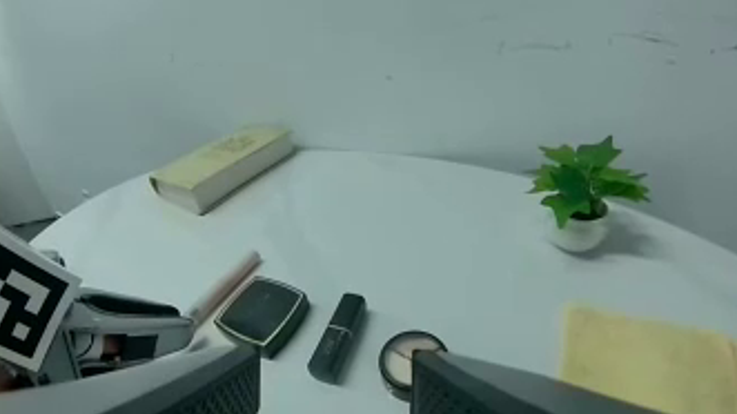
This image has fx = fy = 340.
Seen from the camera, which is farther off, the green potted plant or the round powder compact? the green potted plant
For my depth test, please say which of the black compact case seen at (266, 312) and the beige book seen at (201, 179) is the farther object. the beige book
